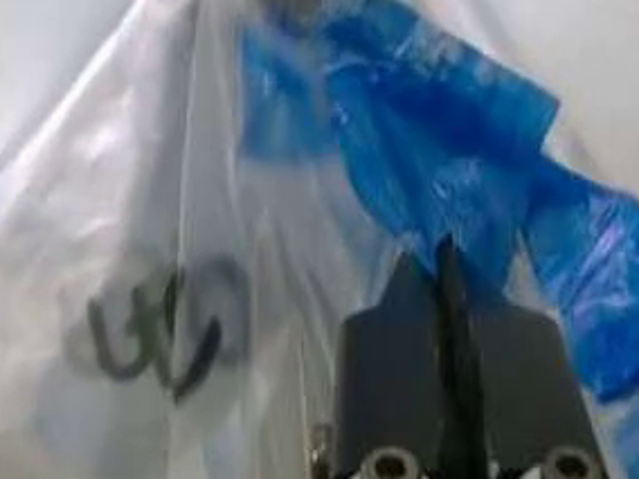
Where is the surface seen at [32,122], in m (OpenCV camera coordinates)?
(-0.113, -0.034, 0.301)

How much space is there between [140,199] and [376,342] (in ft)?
0.642

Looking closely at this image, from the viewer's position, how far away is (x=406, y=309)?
0.126m

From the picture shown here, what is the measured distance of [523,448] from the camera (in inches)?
3.66

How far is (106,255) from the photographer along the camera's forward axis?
296mm

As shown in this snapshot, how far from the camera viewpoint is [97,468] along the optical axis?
0.310 m

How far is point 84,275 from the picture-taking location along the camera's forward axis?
0.968 feet

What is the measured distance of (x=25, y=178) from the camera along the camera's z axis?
29.4 cm

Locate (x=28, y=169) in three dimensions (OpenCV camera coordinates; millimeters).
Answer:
(-112, -20, 294)

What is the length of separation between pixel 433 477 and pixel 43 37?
251 mm

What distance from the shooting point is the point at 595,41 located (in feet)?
1.356

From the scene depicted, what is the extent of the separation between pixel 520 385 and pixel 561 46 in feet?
1.096

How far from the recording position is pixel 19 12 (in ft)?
0.954

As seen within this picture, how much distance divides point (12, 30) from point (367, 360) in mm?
230

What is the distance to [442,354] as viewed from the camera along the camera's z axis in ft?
0.375

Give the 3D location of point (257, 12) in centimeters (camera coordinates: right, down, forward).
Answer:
(-2.2, -6.4, 28.5)
